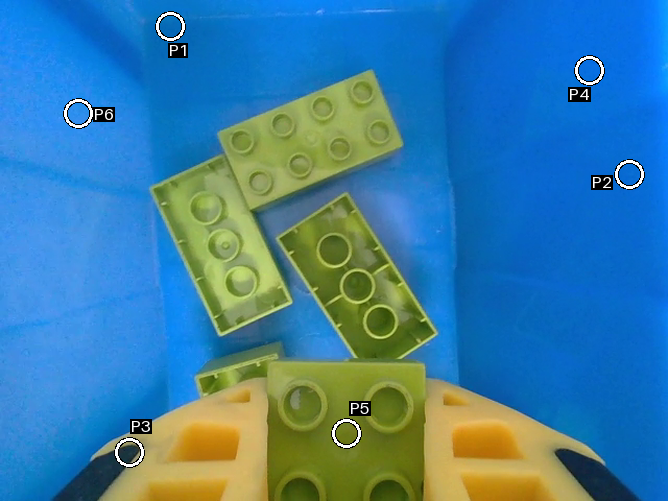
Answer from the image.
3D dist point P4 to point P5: 9.6 centimeters
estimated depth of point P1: 16.7 centimeters
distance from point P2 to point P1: 17.2 centimeters
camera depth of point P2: 8.4 centimeters
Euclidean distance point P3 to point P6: 11.1 centimeters
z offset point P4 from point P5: 2.3 centimeters
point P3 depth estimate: 6.2 centimeters
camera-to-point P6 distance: 12.8 centimeters
